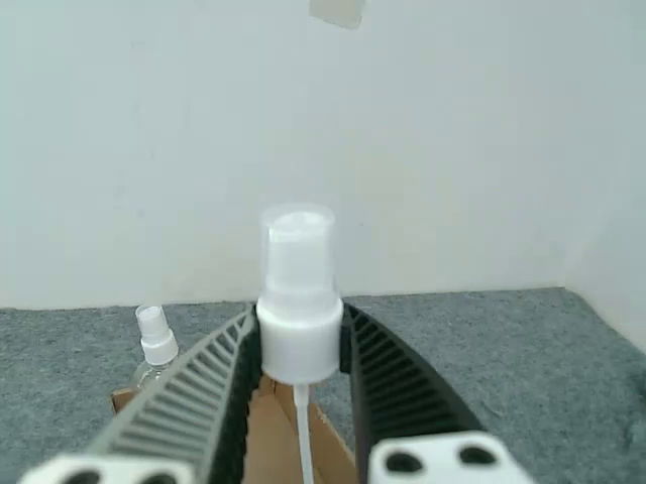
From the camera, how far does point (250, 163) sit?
482 mm

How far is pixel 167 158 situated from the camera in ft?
1.490

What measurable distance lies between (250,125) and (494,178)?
1.077 feet

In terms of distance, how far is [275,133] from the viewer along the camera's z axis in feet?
1.542

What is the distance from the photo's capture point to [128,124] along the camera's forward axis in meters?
0.425

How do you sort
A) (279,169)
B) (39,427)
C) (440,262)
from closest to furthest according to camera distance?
(39,427), (279,169), (440,262)

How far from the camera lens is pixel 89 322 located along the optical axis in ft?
1.496

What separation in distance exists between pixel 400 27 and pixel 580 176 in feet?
1.180

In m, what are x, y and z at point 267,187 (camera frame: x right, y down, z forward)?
(-0.060, -0.066, 0.505)

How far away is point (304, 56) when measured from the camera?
43.3 cm

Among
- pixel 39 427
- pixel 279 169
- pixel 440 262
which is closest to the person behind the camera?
pixel 39 427

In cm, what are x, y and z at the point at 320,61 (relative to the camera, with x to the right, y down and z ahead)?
(-0.1, -17.9, 43.9)

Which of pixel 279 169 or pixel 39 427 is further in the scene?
pixel 279 169

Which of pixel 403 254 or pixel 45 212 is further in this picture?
pixel 403 254

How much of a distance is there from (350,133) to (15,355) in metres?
0.389

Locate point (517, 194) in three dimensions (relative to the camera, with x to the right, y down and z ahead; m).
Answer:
(0.266, -0.071, 0.620)

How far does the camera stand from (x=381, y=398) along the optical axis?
3.44 inches

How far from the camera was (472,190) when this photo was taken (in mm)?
596

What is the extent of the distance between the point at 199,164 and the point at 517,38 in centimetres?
35.9

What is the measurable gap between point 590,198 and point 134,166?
2.009 feet

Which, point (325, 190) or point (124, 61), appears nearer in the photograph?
point (124, 61)

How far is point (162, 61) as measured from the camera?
404mm

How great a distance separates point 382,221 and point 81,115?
350mm
